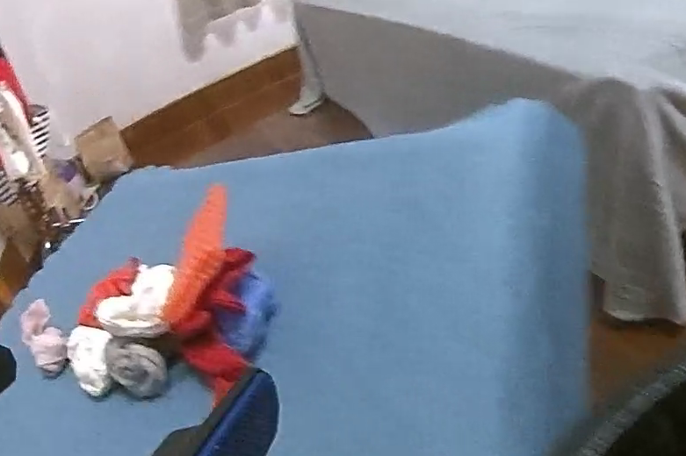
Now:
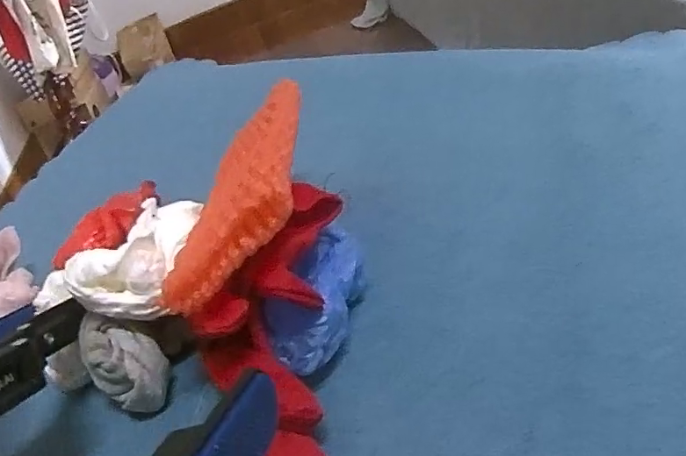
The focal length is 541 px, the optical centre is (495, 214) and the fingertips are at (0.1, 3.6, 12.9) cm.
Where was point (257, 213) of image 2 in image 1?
[207, 261]
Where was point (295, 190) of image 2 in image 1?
[227, 250]
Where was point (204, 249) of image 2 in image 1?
[181, 284]
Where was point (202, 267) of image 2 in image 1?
[182, 294]
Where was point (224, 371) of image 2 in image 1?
[199, 356]
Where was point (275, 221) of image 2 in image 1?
[217, 264]
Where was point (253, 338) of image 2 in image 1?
[212, 334]
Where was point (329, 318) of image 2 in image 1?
[252, 320]
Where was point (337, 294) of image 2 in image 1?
[256, 307]
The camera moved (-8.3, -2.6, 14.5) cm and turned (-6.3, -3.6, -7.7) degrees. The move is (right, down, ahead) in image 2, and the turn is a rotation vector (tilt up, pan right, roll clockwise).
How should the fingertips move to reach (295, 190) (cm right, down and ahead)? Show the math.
In image 1: (227, 250)
Lens distortion: too large to triangulate
Depth by eye: about 21.4 cm
Right of the camera: about -8.3 cm
Down from the camera: about -1.0 cm
From the fingertips = (right, down, depth) - fingertips = (-8.3, -1.0, 21.4) - (0.1, 3.6, 12.9) = (-8.4, -4.6, 8.5) cm
Between the fingers? no
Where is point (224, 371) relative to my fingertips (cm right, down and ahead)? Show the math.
In image 1: (199, 356)
Lens distortion: large, but it has little effect on this depth
Without the rotation = (199, 356) rotated by (6.3, 3.6, 7.7) degrees = (235, 254)
Shift in y = 254 - 371 = -117 px
Pixels from centre = 254 - 214 = 40 px
Depth = (focal length * move down - pixels from centre * move ahead) / shift = (541 * (-2.6) - 40 * 14.5) / (-117) = (-1406.6 - 580) / (-117) = -1986.6 / (-117) = 17.0 cm
Right of the camera: about -9.7 cm
Down from the camera: about 5.6 cm
From the fingertips = (right, down, depth) - fingertips = (-9.7, 5.6, 17.0) - (0.1, 3.6, 12.9) = (-9.8, 2.0, 4.1) cm
Between the fingers? no
